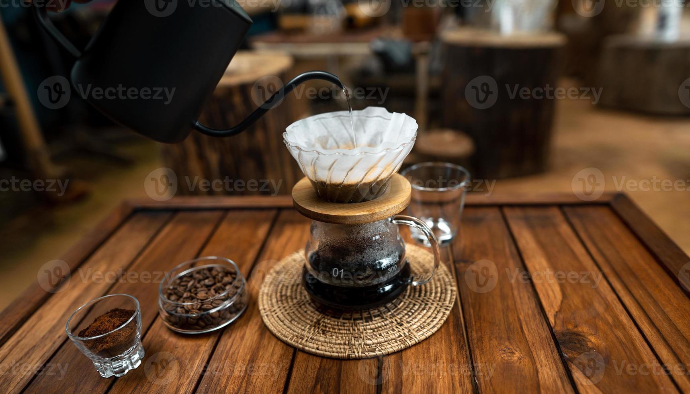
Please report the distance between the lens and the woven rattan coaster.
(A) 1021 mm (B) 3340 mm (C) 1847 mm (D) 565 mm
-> D
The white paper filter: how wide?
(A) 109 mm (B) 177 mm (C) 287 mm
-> A
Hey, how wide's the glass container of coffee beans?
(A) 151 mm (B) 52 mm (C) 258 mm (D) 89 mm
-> D
